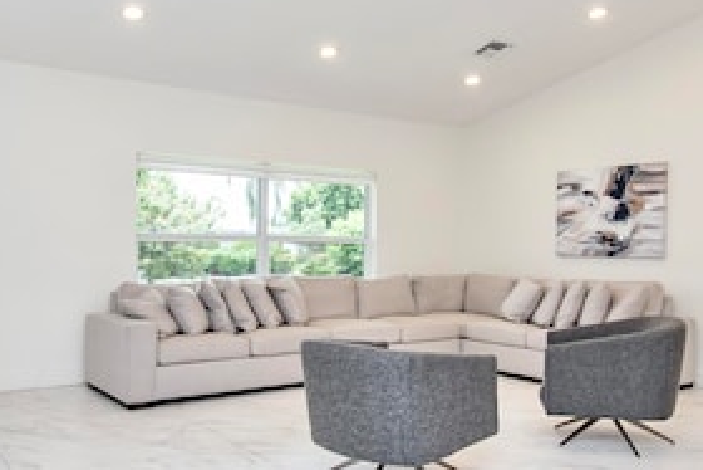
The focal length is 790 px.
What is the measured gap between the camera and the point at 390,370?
11.0 ft

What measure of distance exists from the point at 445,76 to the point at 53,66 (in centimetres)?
327

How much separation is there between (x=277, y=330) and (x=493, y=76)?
301 centimetres

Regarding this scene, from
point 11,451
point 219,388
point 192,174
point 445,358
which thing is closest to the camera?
point 445,358

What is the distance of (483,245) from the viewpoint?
8.15 metres

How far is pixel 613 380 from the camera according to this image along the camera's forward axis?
4328mm

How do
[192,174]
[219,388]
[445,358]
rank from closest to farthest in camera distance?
[445,358] → [219,388] → [192,174]

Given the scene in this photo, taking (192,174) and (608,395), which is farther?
(192,174)

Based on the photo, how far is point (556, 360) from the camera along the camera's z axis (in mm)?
4463

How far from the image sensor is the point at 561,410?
4449 mm

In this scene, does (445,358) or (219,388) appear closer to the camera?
(445,358)

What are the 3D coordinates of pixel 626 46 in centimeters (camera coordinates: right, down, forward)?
(236, -162, 685)

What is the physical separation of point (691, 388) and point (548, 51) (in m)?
2.98

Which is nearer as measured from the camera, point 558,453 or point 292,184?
point 558,453

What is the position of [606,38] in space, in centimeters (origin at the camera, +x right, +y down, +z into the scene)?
(213, -164, 666)

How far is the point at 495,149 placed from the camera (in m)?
8.06

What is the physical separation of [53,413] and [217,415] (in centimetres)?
104

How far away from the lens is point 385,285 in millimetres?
7338

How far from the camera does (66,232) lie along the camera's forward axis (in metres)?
5.85

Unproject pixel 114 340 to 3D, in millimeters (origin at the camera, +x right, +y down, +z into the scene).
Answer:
(-1647, 732, 5393)

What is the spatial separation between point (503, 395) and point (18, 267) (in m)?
3.69

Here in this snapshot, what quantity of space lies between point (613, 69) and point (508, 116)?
48.0 inches

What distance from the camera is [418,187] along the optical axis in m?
8.10
